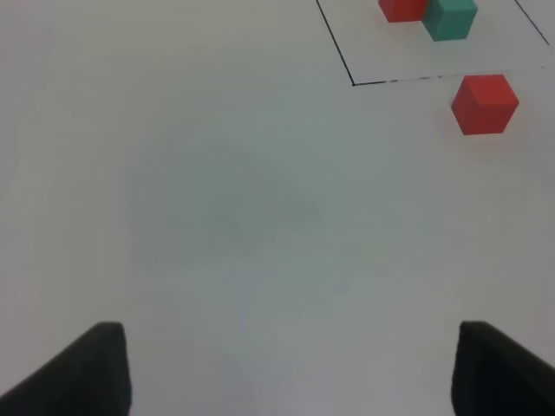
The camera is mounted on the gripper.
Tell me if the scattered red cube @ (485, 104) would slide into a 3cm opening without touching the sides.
No.
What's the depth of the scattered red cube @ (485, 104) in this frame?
Around 475mm.
